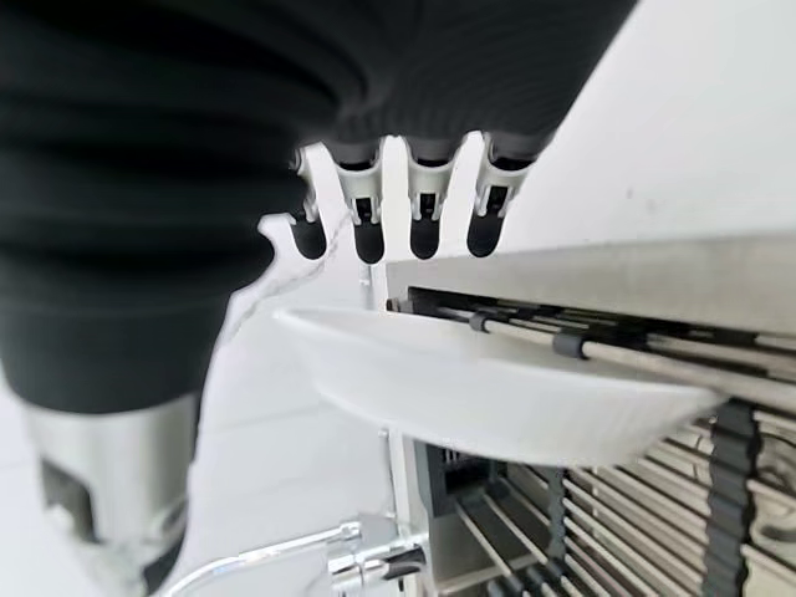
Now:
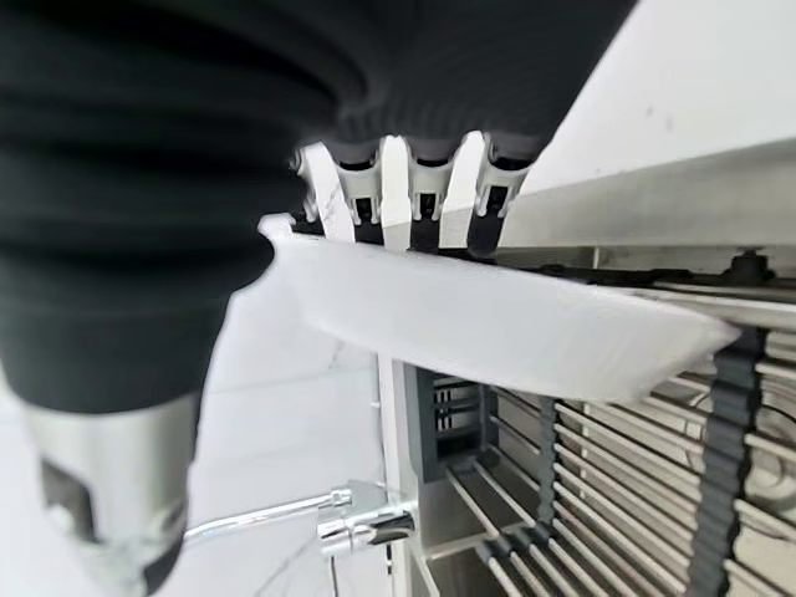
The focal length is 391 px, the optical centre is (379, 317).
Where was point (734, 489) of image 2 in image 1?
[740, 534]
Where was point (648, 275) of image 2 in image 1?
[643, 326]
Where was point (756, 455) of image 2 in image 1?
[759, 500]
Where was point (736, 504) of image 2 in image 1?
[743, 549]
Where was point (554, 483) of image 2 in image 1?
[564, 518]
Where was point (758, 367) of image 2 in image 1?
[755, 416]
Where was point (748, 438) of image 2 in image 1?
[750, 484]
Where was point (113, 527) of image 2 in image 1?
on the gripper
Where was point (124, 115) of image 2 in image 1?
on the gripper
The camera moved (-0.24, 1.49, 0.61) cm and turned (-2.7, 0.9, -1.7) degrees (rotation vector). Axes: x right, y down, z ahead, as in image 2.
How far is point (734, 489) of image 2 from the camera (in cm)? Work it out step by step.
Same point in image 1: (740, 534)
Lens distortion: small
With the camera's turn undone = (740, 534) rotated by (2.7, -0.9, 1.7) degrees = (714, 518)
Disparity in y = 518 − 489 = 29 px
Pixels from centre = 518 − 317 = 201 px
Depth = (focal length × move down − pixels from centre × move ahead) ÷ disparity = (391 × 1.49 − 201 × 0.61) ÷ 29 = (582.59 − 122.61) ÷ 29 = 459.98 ÷ 29 = 15.9 cm
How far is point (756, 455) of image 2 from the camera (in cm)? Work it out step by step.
Same point in image 1: (759, 500)
Lens distortion: small
With the camera's turn undone = (759, 500) rotated by (2.7, -0.9, 1.7) degrees = (734, 486)
Disparity in y = 486 − 455 = 31 px
Pixels from centre = 486 − 317 = 169 px
Depth = (focal length × move down − pixels from centre × move ahead) ÷ disparity = (391 × 1.49 − 169 × 0.61) ÷ 31 = (582.59 − 103.09) ÷ 31 = 479.5 ÷ 31 = 15.5 cm
